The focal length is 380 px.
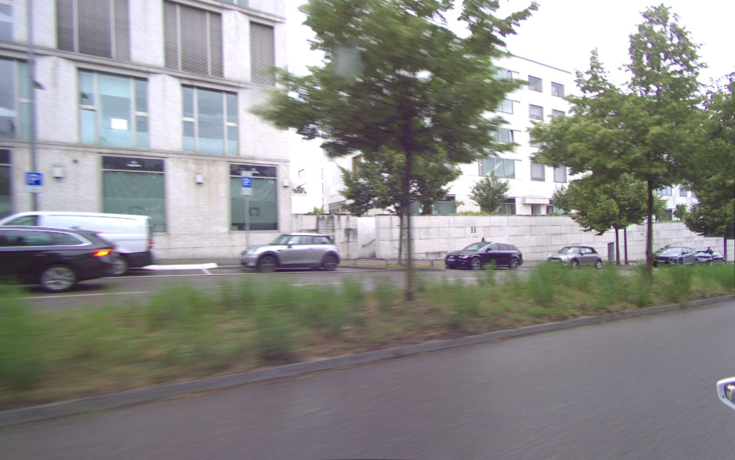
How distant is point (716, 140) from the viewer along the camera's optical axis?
989cm

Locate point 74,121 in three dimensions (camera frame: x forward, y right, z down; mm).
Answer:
(16917, -13271, -4781)

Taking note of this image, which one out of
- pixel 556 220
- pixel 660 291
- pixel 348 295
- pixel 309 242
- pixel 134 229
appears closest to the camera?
pixel 348 295

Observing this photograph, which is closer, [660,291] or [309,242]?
[660,291]

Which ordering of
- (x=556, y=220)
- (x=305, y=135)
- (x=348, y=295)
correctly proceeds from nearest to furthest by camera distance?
1. (x=348, y=295)
2. (x=305, y=135)
3. (x=556, y=220)

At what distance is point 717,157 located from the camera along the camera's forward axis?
10420mm

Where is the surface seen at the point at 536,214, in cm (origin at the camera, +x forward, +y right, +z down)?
(3282, 1449, -150)

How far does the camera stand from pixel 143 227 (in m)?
11.8

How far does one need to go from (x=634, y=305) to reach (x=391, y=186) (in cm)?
1074

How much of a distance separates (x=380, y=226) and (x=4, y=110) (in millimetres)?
19037

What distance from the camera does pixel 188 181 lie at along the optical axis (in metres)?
19.1

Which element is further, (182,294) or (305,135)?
(305,135)

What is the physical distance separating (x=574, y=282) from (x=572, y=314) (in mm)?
2558

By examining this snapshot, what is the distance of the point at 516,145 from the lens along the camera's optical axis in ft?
24.0

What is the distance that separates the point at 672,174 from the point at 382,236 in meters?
16.4

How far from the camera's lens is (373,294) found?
6355 millimetres

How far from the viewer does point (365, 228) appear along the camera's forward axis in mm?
26025

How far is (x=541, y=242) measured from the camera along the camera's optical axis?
33.0 meters

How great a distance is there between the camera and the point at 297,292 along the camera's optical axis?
600 cm

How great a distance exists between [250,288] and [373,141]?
3381 mm

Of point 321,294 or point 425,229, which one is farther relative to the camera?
point 425,229

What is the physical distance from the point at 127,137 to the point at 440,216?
19407 mm

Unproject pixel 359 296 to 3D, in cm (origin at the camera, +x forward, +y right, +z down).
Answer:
(639, -19, 104)
